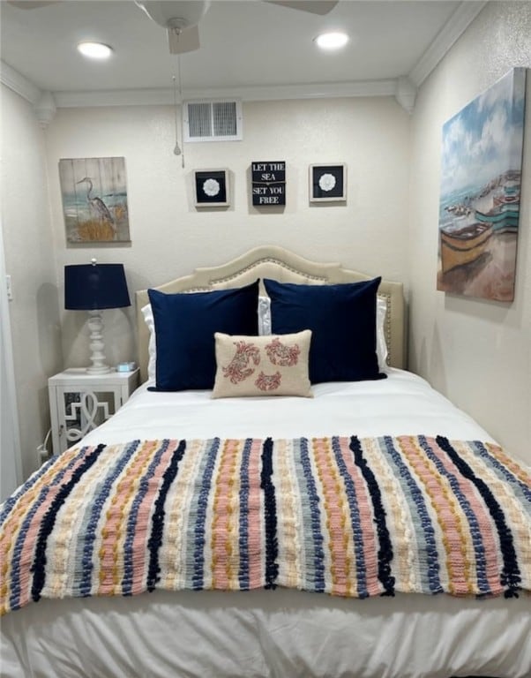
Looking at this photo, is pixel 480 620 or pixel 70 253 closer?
pixel 480 620

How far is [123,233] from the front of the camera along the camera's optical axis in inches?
123

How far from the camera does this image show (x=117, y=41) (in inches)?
90.2

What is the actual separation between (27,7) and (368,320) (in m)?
1.89

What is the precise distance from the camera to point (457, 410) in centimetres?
207

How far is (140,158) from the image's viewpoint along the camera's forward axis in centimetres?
307

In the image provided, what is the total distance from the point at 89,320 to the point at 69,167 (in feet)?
3.17

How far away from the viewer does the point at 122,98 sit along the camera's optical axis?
2979mm

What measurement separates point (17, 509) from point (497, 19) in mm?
2310

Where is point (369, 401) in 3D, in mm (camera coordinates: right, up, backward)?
(462, -277, -2174)

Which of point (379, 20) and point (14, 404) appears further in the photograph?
point (14, 404)

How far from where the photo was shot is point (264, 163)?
3041 millimetres

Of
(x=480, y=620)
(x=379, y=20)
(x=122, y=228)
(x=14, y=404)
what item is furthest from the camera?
(x=122, y=228)

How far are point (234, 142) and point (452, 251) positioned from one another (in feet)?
5.13

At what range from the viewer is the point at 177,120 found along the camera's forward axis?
303cm

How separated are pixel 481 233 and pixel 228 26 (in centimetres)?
142

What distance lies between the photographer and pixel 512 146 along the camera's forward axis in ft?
5.45

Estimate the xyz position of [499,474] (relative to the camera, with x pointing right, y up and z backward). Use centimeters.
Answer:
(67, -39, -139)

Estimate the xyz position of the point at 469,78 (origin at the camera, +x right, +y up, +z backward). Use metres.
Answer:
(0.87, 1.12, -2.09)

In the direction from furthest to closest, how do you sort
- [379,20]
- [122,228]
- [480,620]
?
[122,228], [379,20], [480,620]

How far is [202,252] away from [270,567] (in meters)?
2.30

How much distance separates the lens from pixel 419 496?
1276mm
